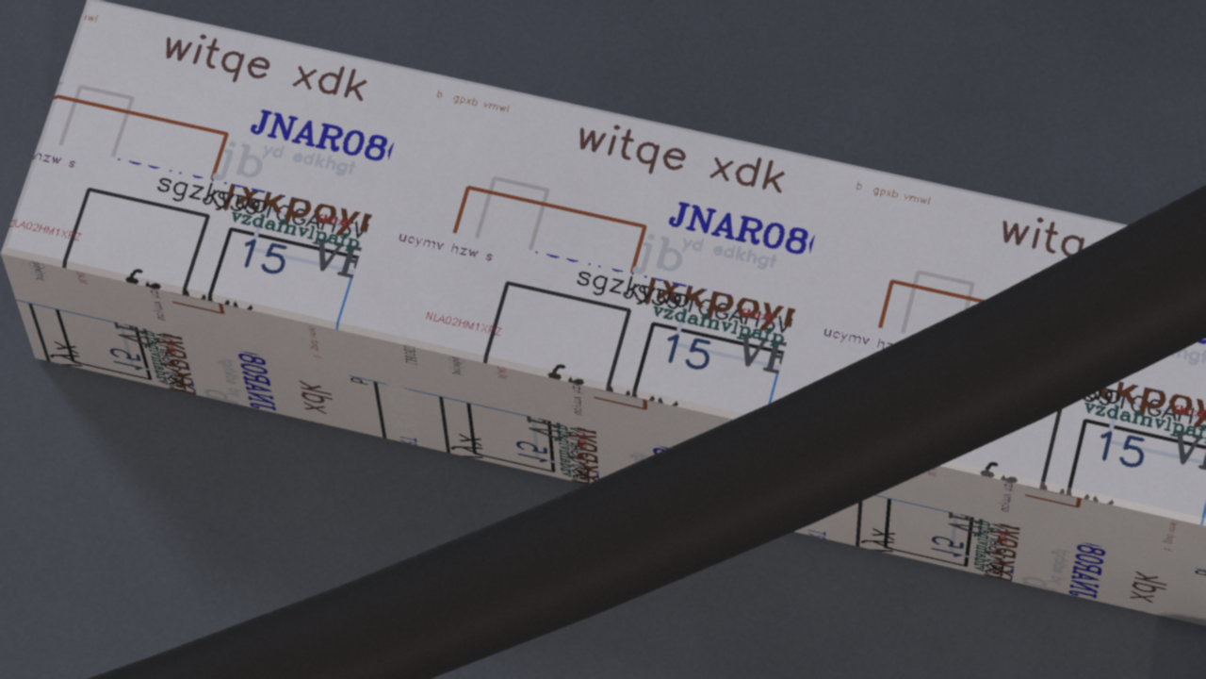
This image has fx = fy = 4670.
### depth of the spot at 330,250
(A) 26.3 inches
(B) 12.8 inches
A

### does the spot at 162,135 exceed 37 inches in distance from the camera
(A) Yes
(B) No
B

### Checking: how far is the spot at 801,165 from my camera right now?
(A) 90.0 inches
(B) 26.5 inches
(C) 48.8 inches
B

### Please tell me the depth of the spot at 334,216 as seen from the camera.
(A) 227.3 inches
(B) 54.2 inches
(C) 26.4 inches
(D) 110.9 inches
C

### What distance is the spot at 307,567 from the camera at?
(A) 17.1 inches
(B) 27.2 inches
(C) 69.0 inches
(D) 43.3 inches
B

### From this vantage point, how far off is the spot at 248,384?
(A) 11.4 inches
(B) 42.1 inches
(C) 17.7 inches
(D) 27.3 inches
D

### Is the spot at 122,138 at less than 12 inches from the camera?
(A) No
(B) Yes
A

